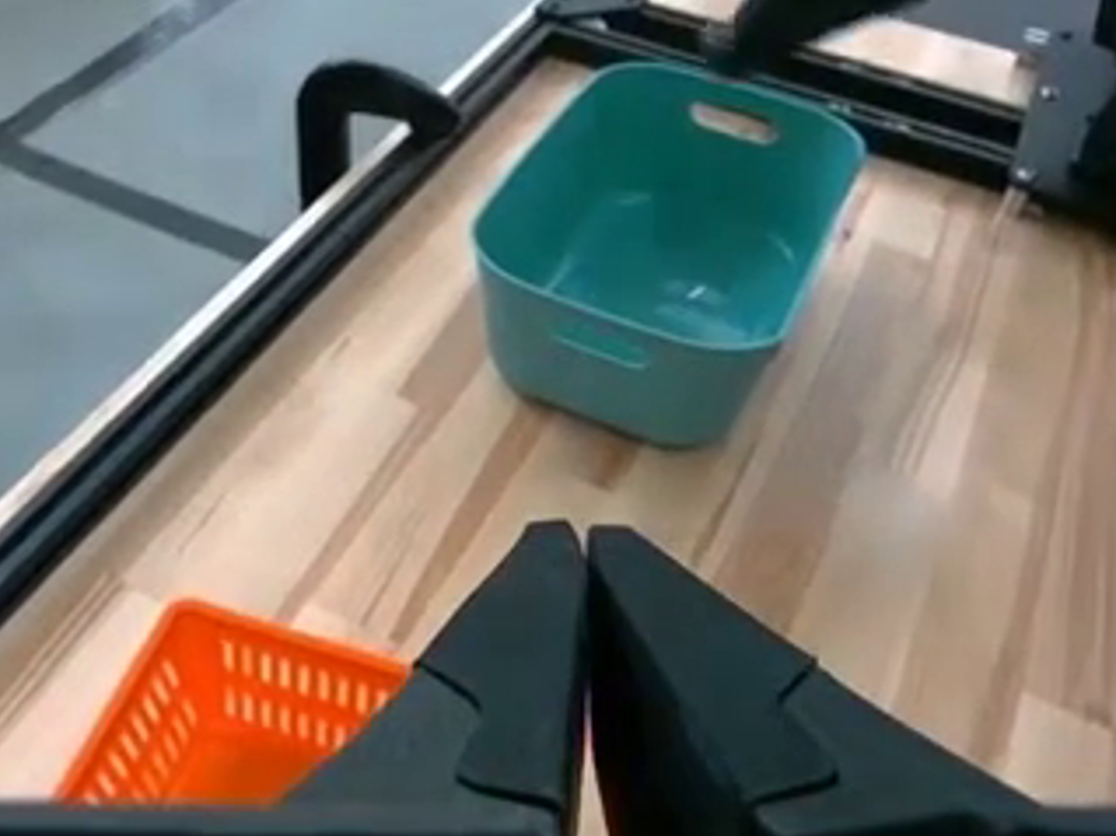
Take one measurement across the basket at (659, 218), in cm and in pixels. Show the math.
Real size: about 16.2 cm
Opposite edges: (508, 177), (795, 308)
Size in the image = sqrt((795 - 508)^2 + (308 - 177)^2) = 315 px
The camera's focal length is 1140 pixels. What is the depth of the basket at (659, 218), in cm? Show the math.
Depth = focal length * real size / size in the image = 1140 * 16.2 / 315 = 58.6 cm
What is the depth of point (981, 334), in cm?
59.9
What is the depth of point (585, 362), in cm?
49.3
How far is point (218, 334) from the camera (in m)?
0.55
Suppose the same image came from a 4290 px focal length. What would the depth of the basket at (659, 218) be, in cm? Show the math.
Depth = focal length * real size / size in the image = 4290 * 16.2 / 315 = 220.6 cm
